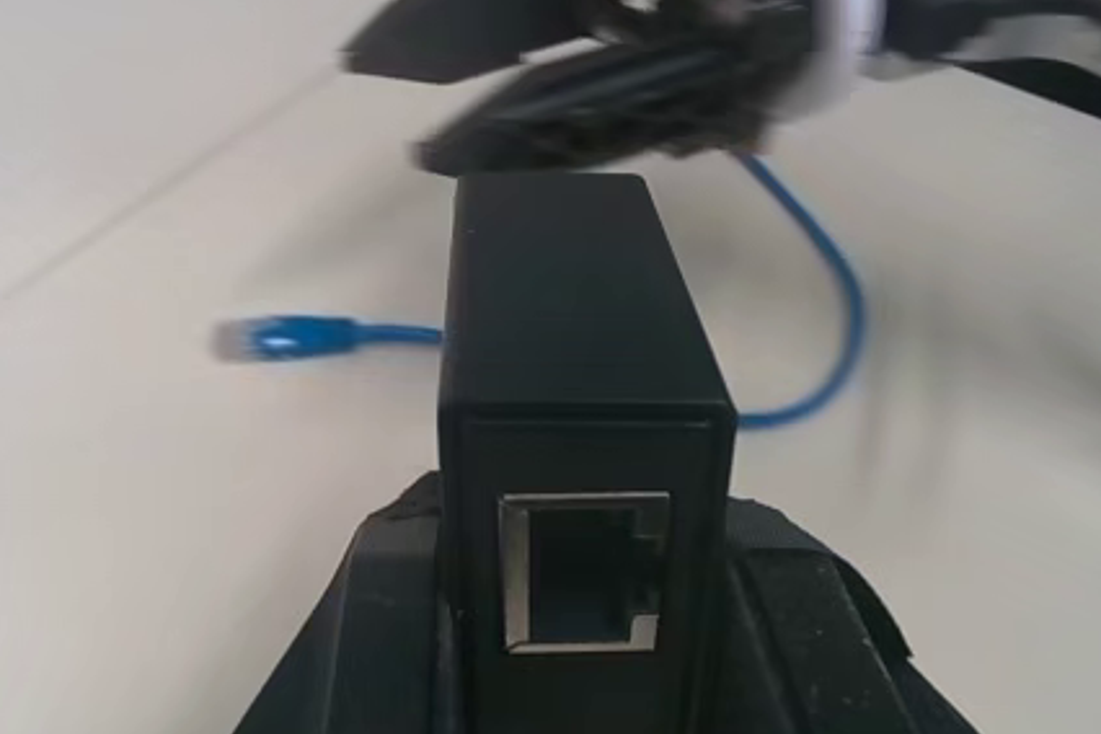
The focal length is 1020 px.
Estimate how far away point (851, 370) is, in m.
0.339
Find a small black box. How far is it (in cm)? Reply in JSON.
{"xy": [582, 502], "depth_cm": 7.2}
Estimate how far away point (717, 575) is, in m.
0.074
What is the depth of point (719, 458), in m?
0.071
